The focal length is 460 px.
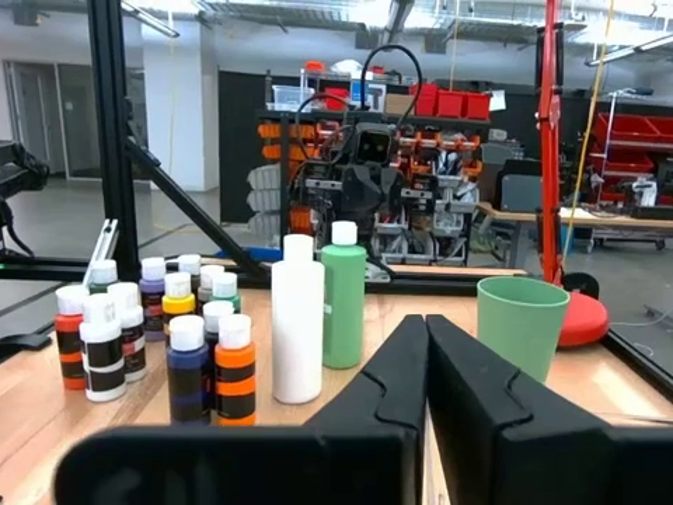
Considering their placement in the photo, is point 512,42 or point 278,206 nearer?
point 278,206

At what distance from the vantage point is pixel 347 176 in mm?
574

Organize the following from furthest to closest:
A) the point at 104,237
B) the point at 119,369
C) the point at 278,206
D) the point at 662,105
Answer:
the point at 662,105
the point at 278,206
the point at 104,237
the point at 119,369

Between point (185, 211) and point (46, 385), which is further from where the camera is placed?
point (185, 211)

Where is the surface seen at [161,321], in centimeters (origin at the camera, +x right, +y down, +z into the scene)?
(-21.0, 8.5, 57.2)

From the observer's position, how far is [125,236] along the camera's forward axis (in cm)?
76.2

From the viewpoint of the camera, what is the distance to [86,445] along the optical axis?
1.48 inches

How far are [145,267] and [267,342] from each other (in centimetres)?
17.2

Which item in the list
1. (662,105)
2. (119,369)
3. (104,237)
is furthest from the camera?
(662,105)

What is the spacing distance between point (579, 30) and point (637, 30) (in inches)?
33.90

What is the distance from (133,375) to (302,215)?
90.43 inches

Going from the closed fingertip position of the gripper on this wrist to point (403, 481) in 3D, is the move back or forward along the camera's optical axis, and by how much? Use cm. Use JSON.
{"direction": "back", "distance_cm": 7.2}

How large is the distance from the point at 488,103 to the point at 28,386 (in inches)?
87.99

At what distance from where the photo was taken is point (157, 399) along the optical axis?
45.5 cm

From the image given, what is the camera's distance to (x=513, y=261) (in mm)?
2648

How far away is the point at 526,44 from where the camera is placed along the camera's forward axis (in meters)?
4.726

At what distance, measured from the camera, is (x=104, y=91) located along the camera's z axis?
692 millimetres

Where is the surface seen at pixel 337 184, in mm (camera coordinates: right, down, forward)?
(3, -88, 596)

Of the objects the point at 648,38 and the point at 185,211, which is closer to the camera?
the point at 185,211

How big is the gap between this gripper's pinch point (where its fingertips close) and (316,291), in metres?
0.321

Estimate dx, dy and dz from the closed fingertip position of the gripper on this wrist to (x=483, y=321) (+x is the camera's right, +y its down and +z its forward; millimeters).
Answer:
(119, 47, 314)

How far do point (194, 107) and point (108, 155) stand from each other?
188.25 inches

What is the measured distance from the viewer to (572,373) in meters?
0.509

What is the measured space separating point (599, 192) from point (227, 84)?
305.1 cm

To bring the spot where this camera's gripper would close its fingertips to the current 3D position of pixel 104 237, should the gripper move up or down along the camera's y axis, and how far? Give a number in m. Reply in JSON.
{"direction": "up", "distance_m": 0.042}

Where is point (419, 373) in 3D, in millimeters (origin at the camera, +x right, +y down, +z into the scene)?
(14, 20, 73)

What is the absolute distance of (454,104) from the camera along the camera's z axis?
222.1cm
